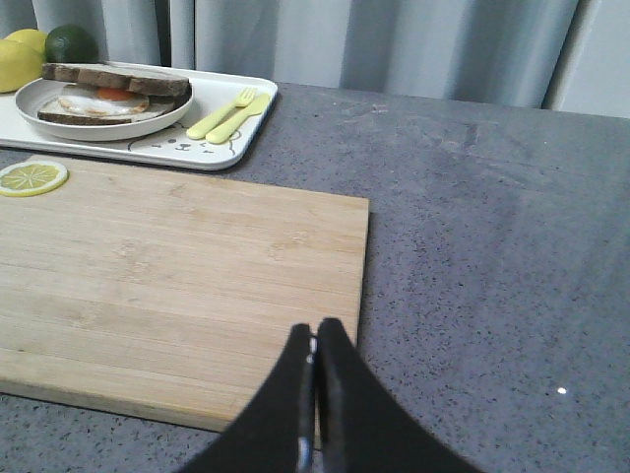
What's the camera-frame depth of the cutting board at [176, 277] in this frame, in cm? Approx. 34.0 centimetres
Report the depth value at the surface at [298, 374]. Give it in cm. Approx. 8.7 centimetres
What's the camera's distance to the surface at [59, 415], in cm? Approx. 26.9 centimetres
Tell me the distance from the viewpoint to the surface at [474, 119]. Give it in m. Approx. 0.663 metres
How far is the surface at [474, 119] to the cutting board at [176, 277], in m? Approx. 0.487 metres
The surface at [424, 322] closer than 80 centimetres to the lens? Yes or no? Yes
